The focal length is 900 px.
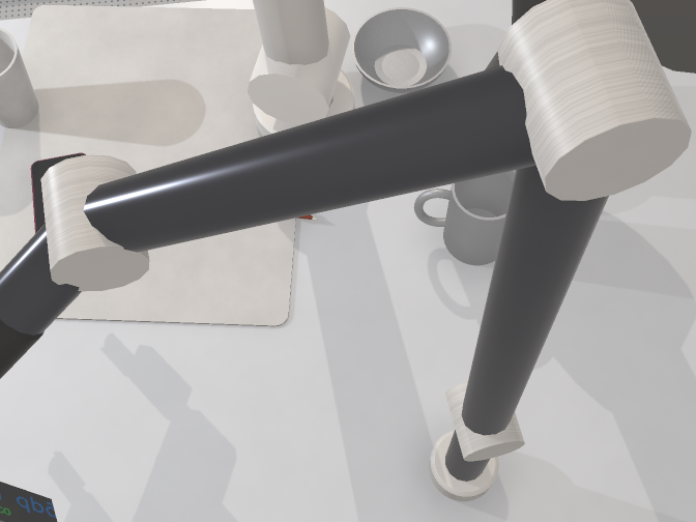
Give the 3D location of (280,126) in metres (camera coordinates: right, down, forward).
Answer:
(-0.080, -0.158, 1.064)

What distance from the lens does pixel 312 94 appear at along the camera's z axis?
3.222 feet

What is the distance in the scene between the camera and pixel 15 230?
105.3 centimetres

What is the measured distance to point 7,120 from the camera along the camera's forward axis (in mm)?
1092

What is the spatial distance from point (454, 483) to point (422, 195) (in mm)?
300

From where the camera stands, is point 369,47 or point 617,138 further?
point 369,47

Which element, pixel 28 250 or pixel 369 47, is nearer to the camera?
pixel 28 250

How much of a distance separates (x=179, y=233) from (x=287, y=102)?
59.1 centimetres

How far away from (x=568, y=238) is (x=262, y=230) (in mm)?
686

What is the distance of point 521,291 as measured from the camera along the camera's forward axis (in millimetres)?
449

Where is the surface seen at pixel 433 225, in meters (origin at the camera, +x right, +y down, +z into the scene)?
(0.096, -0.040, 1.017)

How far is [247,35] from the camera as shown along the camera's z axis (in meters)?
1.164

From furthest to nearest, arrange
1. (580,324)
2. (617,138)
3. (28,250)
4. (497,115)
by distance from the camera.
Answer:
(580,324) → (28,250) → (497,115) → (617,138)

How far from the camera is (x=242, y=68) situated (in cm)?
114.2

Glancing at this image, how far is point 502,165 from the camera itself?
1.111ft

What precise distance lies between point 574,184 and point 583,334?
0.698m

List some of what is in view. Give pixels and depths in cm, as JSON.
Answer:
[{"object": "mug", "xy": [468, 228], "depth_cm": 95.2}, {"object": "bowl", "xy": [401, 50], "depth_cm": 114.8}]

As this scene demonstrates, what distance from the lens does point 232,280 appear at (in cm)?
102.1
